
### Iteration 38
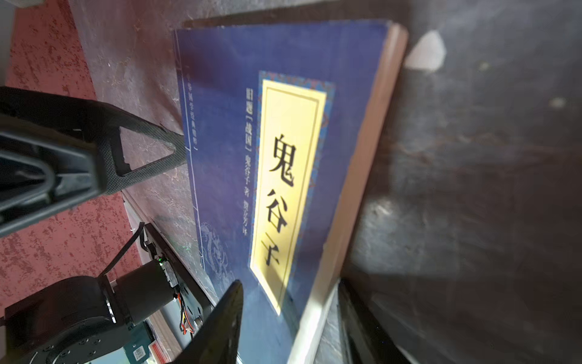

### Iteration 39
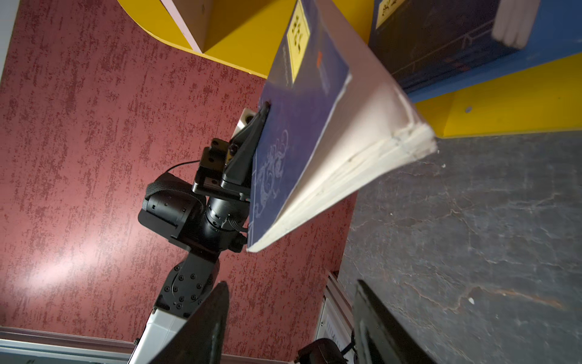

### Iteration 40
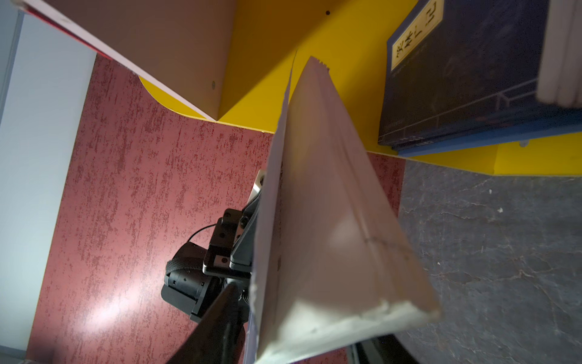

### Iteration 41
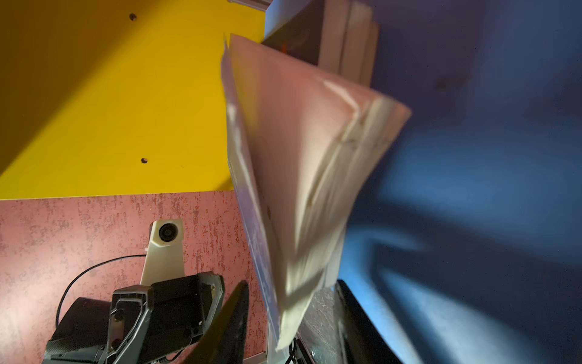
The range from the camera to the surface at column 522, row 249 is 2 inches.
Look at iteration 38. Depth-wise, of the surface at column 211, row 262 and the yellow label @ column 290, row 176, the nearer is the yellow label @ column 290, row 176.
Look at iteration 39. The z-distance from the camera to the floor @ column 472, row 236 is 10 inches.
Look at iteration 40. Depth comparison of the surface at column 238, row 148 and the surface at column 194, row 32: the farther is the surface at column 238, row 148.
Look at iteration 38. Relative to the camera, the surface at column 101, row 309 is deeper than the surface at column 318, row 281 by 6 inches.
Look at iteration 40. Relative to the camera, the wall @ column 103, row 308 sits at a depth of 23 inches.
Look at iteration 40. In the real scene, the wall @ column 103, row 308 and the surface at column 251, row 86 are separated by 29 inches, point to point.
